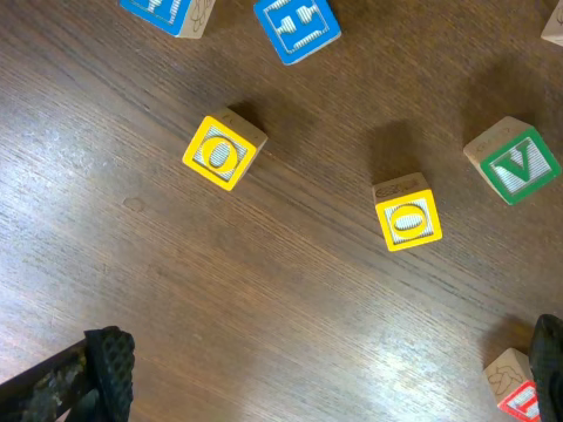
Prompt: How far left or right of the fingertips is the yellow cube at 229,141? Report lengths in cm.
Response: Left by 4.5 cm.

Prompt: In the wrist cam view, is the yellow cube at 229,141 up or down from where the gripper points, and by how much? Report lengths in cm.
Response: Up by 1.9 cm.

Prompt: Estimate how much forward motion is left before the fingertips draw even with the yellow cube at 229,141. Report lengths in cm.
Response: 11.9 cm.

